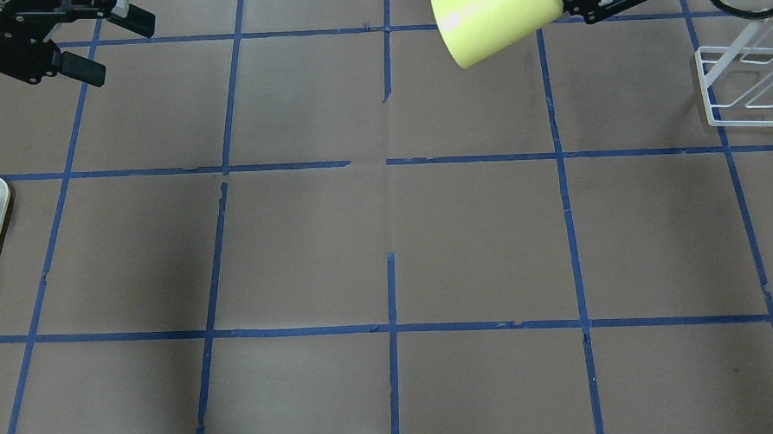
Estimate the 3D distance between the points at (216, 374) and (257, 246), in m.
0.17
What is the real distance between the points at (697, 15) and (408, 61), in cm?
46.2
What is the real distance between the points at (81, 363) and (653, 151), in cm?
83.4
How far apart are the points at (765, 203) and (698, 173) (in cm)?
9.4
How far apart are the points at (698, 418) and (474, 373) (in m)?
0.27
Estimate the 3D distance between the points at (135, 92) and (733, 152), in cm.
90.1
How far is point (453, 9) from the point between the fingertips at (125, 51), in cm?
28.7
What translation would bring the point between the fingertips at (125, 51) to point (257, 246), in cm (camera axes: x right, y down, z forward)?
5.3, 20.9, 31.3
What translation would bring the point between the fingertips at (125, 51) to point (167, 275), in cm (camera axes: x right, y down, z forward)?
-6.9, 24.8, 30.5
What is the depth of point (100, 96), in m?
0.95
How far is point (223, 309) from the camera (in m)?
0.81
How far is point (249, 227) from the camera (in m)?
0.85
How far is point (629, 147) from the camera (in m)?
0.87
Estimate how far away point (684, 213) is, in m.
0.83
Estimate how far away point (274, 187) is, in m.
0.87
